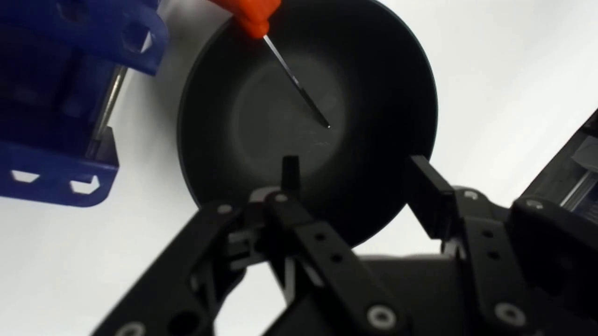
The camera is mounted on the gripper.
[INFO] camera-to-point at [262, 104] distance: 254 mm
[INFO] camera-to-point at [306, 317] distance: 77 mm
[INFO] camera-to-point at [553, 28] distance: 376 mm
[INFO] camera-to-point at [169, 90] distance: 220 mm
